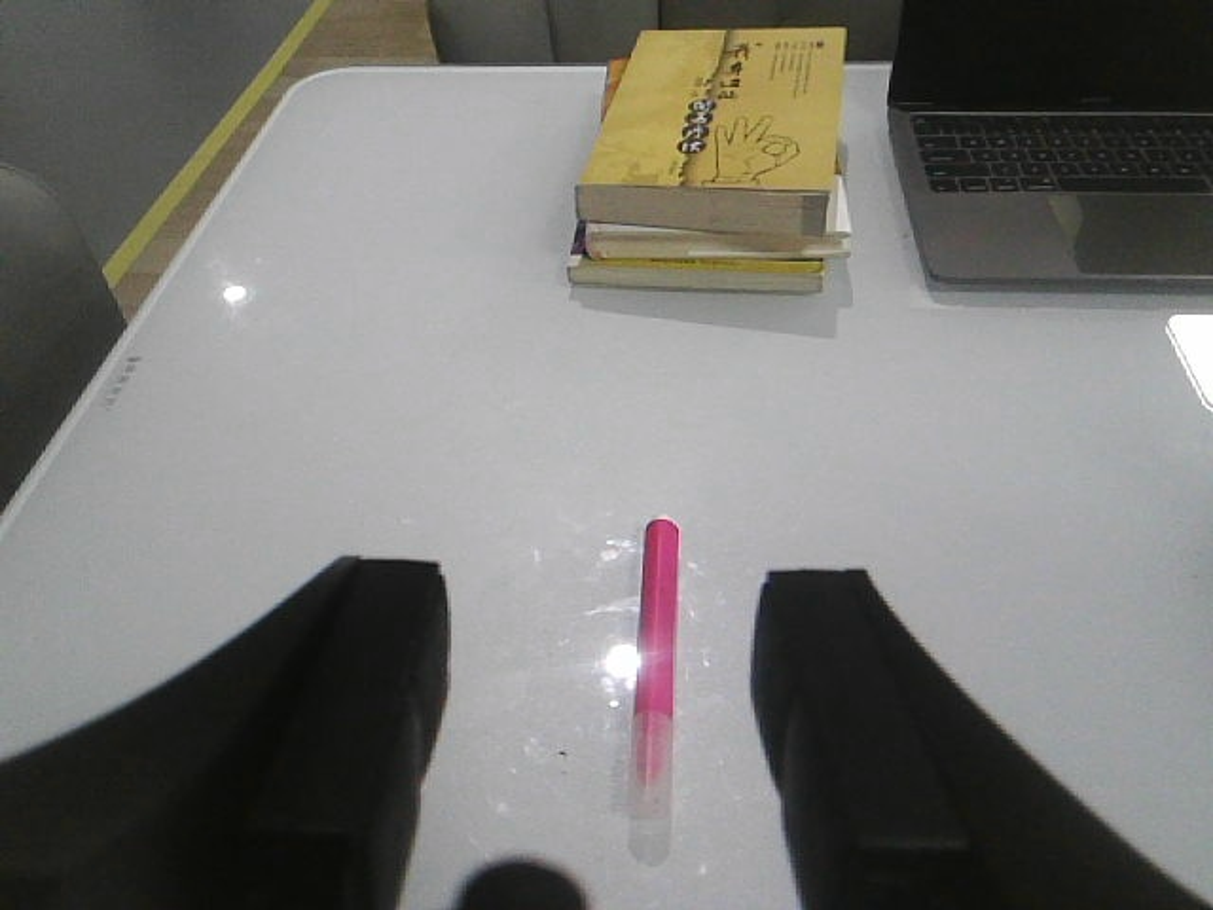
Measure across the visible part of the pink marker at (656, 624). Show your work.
True size ~ 12.5 cm
Endpoints: (649, 818), (661, 519)
Size in pixels = sqrt((661 - 649)**2 + (818 - 519)**2) = 299 px
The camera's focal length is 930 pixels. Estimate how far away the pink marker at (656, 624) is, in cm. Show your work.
Depth = focal length * true size / size in pixels = 930 * 12.5 / 299 = 38.9 cm
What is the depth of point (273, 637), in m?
0.09
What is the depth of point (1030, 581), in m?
0.41
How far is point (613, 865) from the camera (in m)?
0.33
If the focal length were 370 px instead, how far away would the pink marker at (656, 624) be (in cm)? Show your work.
Depth = focal length * true size / size in pixels = 370 * 12.5 / 299 = 15.5 cm
